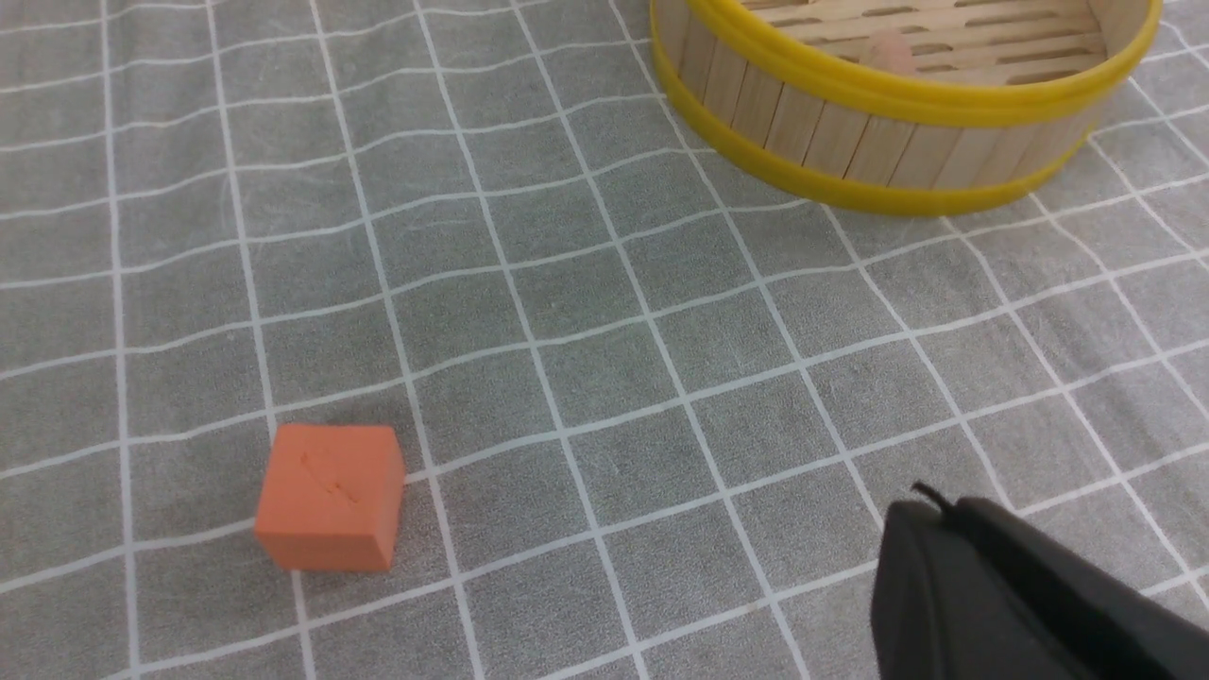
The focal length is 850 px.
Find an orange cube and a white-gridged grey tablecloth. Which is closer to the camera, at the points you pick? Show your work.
Orange cube: pixel (332, 496), depth ≈ 25.3 cm
White-gridged grey tablecloth: pixel (567, 377), depth ≈ 32.0 cm
Compare the depths: 25.3 < 32.0
Closer to the camera: orange cube
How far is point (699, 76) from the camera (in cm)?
37.6
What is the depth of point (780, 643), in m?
0.273
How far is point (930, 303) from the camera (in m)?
0.351
